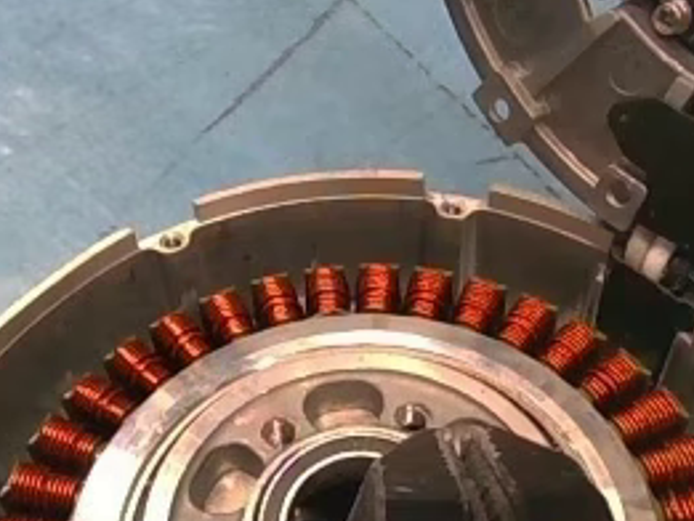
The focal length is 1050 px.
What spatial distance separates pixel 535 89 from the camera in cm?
12.4

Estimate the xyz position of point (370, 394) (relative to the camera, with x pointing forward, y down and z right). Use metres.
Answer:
(0.120, 0.016, 0.003)

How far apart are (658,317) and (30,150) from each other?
4.80 inches

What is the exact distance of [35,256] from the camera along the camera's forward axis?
0.176 metres

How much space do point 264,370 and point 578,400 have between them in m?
0.036

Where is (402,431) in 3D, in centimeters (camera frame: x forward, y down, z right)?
(11.5, 1.9, 0.6)

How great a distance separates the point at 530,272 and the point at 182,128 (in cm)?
8.8

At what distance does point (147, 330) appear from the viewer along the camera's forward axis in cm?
12.9

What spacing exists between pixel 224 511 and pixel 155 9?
5.57 inches

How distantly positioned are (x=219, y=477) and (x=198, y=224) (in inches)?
1.27

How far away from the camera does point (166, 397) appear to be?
11.8 cm

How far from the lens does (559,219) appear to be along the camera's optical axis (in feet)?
0.416

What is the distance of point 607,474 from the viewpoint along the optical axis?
111mm

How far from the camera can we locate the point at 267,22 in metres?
0.219

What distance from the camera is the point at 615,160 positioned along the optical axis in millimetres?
121

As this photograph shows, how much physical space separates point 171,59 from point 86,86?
0.018 metres

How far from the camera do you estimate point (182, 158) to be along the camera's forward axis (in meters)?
0.191

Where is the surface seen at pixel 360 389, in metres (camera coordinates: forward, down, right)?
(0.120, 0.015, 0.002)
